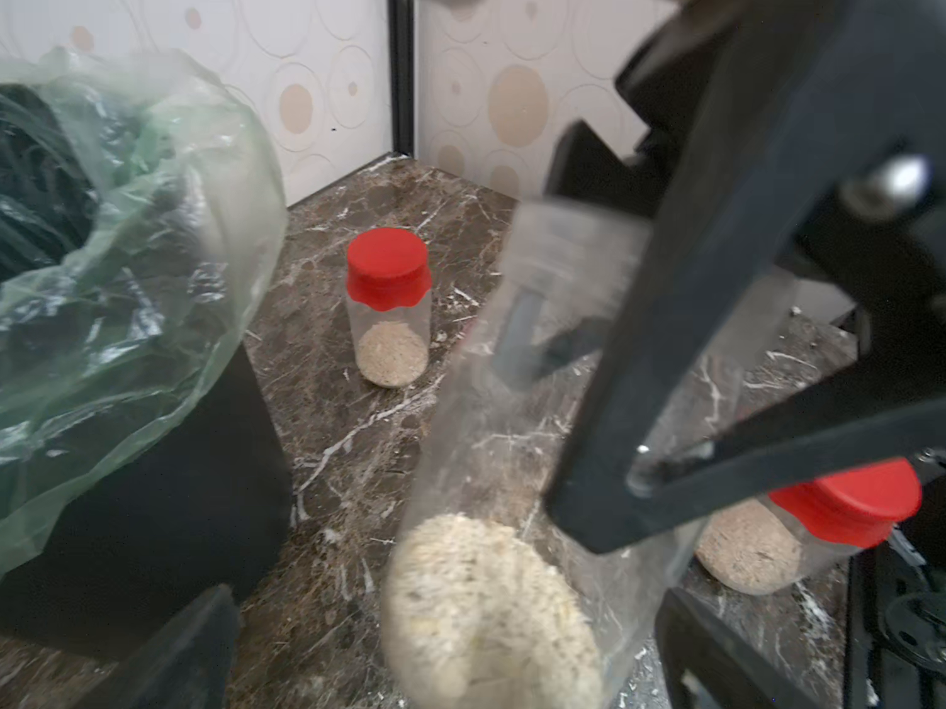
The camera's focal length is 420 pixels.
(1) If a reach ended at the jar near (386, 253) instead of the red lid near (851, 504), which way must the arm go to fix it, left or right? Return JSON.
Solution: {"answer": "right"}
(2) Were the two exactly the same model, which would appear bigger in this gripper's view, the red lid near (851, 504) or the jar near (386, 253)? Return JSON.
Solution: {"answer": "the red lid"}
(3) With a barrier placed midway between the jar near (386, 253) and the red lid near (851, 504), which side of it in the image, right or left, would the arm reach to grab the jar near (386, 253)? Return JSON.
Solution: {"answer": "left"}
